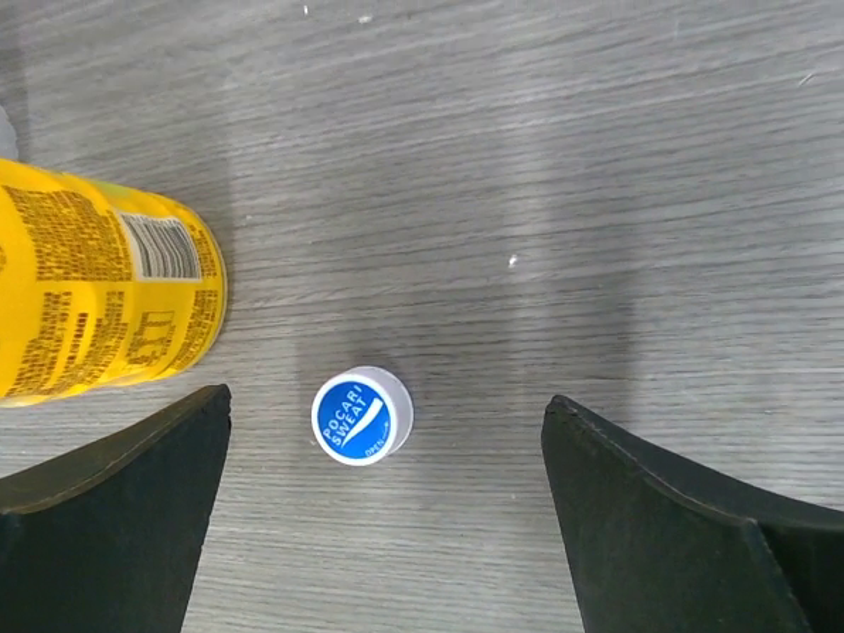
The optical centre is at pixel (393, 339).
> Output the position of the bottle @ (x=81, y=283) relative to the camera: x, y, z in centimetres, axes x forward, y right, z up.
(13.6, -7.7, 1.4)
